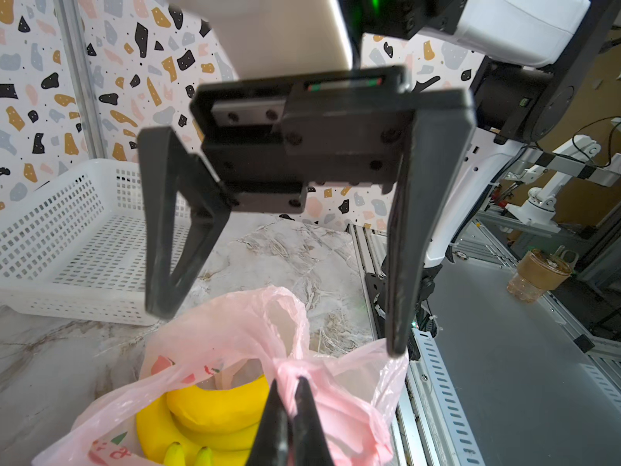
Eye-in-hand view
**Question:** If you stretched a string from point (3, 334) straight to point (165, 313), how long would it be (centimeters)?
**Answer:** 41.5

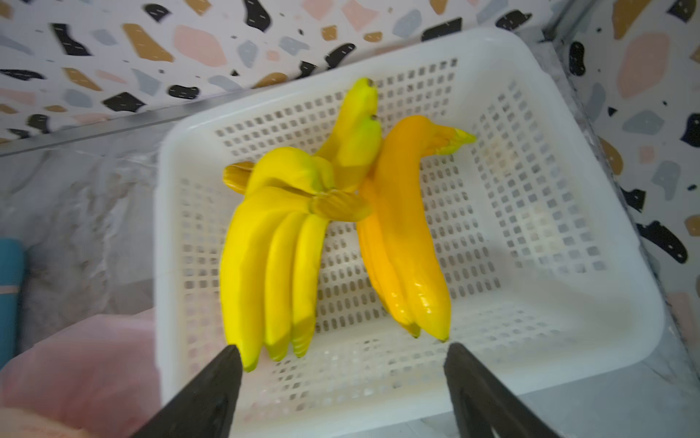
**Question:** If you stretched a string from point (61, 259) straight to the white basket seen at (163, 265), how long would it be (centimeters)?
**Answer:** 27.5

